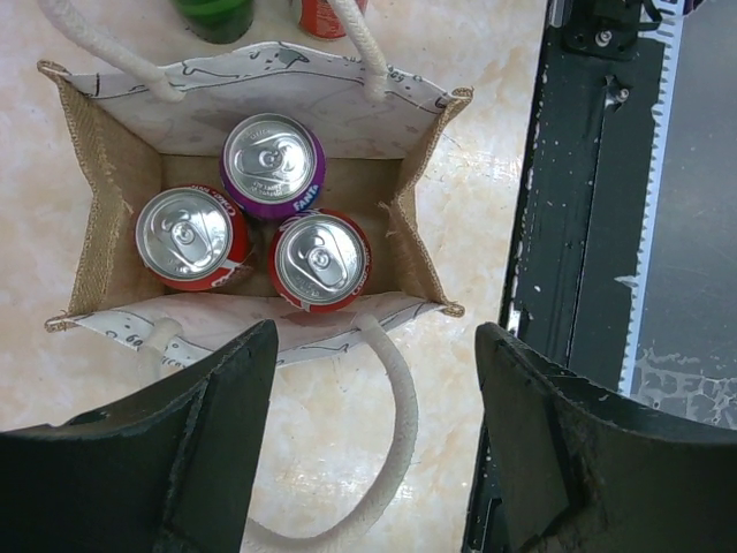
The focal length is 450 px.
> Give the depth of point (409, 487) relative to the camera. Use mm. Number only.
393
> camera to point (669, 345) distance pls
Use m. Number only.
0.418
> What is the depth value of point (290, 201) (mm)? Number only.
268
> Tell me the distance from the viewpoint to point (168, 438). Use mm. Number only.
73
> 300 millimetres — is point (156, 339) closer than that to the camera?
yes
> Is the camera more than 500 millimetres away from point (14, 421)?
no
